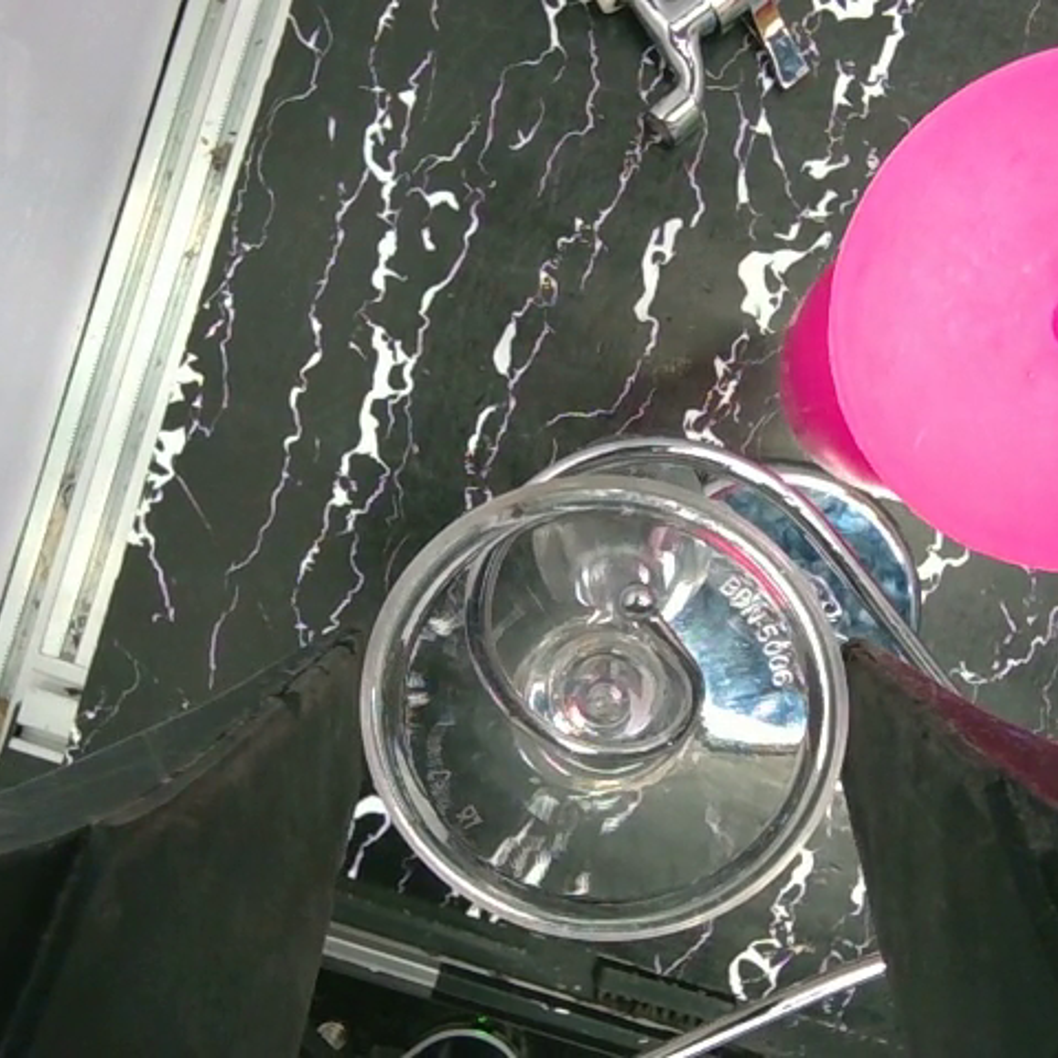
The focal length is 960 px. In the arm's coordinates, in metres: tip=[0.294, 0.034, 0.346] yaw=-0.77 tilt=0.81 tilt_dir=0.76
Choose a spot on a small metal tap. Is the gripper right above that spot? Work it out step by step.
Small metal tap: at (673, 126)
Spot straight below the gripper: (597, 651)
Offset right in the picture ≈ 0.043 m
Offset up in the picture ≈ 0.190 m
Picture right, in the arm's axes = (cos(yaw), sin(yaw)) = (cos(-0.77), sin(-0.77)) = (0.718, -0.696)
Picture up, in the arm's axes = (-sin(yaw), cos(yaw)) = (0.696, 0.718)
Move = offset right * picture right + offset up * picture up = 0.043 * (0.718, -0.696) + 0.190 * (0.696, 0.718) = (0.163, 0.106) m
Goal = tip + move = (0.294, 0.034) + (0.163, 0.106) = (0.457, 0.140) m
Distance to move = sqrt(0.163^2 + 0.106^2) = 0.194 m
Lined up (within 0.02 m)? 0.194 >= 0.02, so no
